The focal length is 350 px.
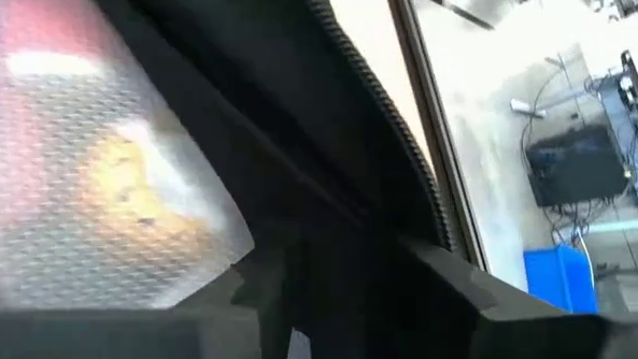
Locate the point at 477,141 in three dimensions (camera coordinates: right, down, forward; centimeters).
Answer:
(98.3, -23.8, 216.8)

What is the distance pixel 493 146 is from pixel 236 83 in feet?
8.117

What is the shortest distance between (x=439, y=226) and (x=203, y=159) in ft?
0.290

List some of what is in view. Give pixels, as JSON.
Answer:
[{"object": "translucent pouch", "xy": [97, 171]}]

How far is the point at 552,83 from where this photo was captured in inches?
131.63

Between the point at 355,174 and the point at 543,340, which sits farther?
the point at 355,174

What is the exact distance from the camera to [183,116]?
133 millimetres

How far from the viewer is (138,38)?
5.10 inches

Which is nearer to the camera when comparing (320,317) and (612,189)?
(320,317)

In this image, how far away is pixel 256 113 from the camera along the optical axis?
0.384ft

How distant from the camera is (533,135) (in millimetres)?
2780

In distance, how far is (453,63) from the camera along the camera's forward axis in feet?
7.364

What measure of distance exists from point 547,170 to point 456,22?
1236 millimetres

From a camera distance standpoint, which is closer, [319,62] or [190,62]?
[319,62]

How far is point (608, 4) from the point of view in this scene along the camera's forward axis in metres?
3.427

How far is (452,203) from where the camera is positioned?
382mm

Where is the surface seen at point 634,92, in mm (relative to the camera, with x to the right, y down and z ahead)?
(2200, -605, 2446)

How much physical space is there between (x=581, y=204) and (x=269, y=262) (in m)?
3.021
